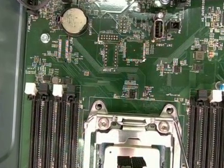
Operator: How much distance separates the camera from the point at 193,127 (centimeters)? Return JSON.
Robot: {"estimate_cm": 17.7}
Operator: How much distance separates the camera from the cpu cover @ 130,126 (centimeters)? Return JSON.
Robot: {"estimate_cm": 17.5}
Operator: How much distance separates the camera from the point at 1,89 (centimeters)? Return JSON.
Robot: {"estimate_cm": 15.8}
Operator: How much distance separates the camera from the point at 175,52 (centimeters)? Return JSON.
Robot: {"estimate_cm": 17.8}
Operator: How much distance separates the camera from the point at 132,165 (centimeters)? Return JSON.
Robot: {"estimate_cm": 13.7}
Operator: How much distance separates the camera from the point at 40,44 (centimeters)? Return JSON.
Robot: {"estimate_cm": 18.2}
